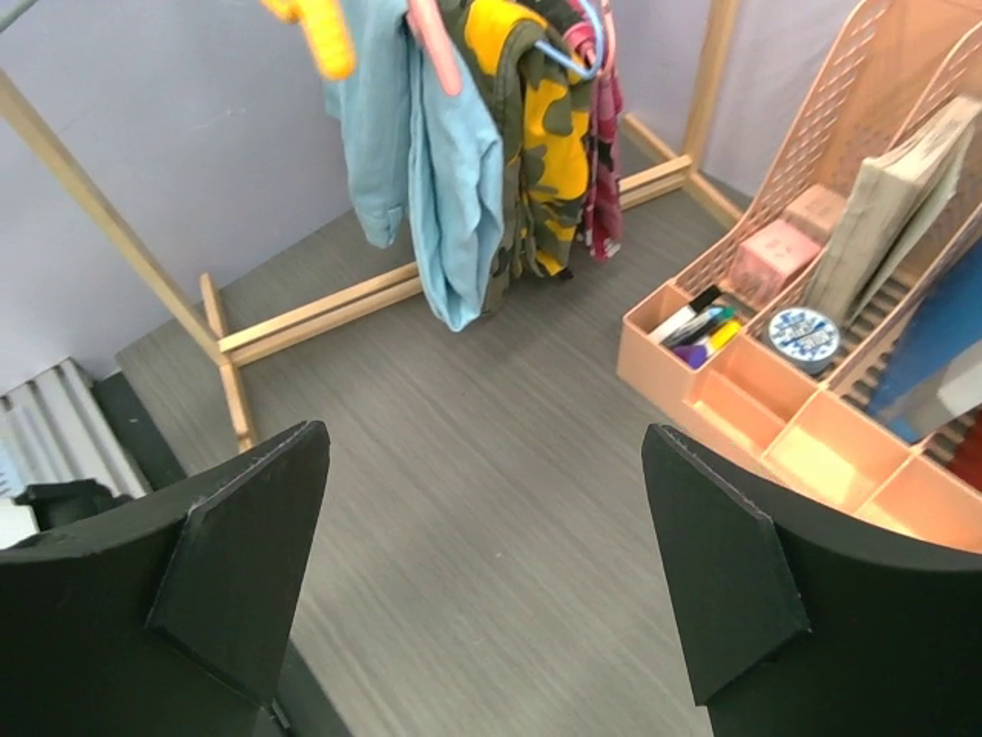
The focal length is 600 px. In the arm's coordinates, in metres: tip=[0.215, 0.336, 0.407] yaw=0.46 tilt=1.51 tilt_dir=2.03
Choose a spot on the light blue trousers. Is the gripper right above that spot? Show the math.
Light blue trousers: pixel (447, 201)
Spot straight below the gripper: (539, 689)
Gap right in the image: about -0.046 m
Gap up in the image: about 0.287 m
Image right, in the arm's axes = (cos(yaw), sin(yaw)) = (cos(0.46), sin(0.46)) = (0.896, 0.444)
Image up, in the arm's axes = (-sin(yaw), cos(yaw)) = (-0.444, 0.896)
Move = gap right * image right + gap up * image up = -0.046 * (0.896, 0.444) + 0.287 * (-0.444, 0.896) = (-0.169, 0.237) m
Target = tip + move = (0.215, 0.336) + (-0.169, 0.237) = (0.046, 0.573) m
Length of the move = sqrt((-0.169)^2 + 0.237^2) = 0.291 m
Lined up (within 0.02 m)? 0.291 >= 0.02, so no
